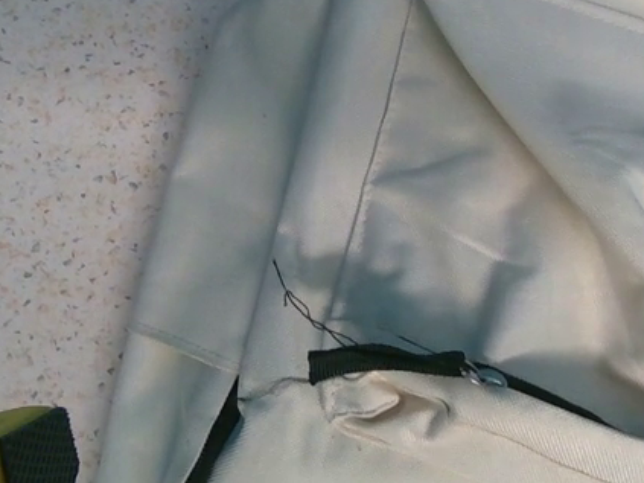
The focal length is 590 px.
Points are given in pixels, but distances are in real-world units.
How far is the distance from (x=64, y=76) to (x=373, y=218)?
0.503 feet

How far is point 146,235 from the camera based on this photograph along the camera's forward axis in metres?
0.260

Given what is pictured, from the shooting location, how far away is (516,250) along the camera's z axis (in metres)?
0.204

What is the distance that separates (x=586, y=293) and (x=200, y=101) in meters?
0.169

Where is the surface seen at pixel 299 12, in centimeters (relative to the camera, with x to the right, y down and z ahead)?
(-0.9, -8.9, 22.9)

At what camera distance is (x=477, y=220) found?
0.682 feet

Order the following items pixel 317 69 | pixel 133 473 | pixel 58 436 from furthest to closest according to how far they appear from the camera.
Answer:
1. pixel 133 473
2. pixel 317 69
3. pixel 58 436

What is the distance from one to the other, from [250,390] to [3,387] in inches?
4.31

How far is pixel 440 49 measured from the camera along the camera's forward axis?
0.715ft

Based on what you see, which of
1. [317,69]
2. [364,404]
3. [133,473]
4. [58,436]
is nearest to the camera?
[58,436]

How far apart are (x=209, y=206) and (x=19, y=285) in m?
0.085

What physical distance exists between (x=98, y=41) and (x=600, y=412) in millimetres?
251

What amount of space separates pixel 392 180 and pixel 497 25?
0.073 meters

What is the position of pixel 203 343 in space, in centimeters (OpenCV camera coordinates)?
(-4.6, 4.0, 23.4)

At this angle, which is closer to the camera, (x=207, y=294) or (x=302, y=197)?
(x=302, y=197)

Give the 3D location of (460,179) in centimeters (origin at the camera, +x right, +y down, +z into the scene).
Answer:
(5.0, -2.3, 21.2)

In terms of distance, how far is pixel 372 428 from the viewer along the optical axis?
0.196m

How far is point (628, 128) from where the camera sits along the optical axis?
0.211 metres

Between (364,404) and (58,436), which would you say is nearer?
(58,436)

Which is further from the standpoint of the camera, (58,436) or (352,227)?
(352,227)

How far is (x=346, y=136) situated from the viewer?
21.2 cm

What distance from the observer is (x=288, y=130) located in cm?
23.0

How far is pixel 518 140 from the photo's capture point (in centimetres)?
21.7
